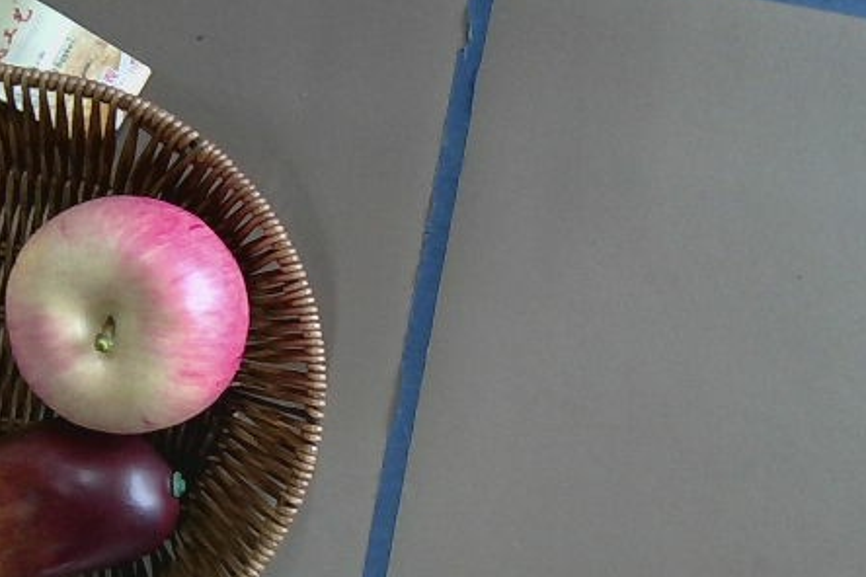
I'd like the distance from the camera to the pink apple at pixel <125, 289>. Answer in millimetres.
287 millimetres
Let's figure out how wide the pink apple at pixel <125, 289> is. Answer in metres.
0.078 metres
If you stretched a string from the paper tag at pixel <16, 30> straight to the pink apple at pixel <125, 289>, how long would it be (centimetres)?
14.0 centimetres
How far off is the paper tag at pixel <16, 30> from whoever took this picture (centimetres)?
35.7 centimetres
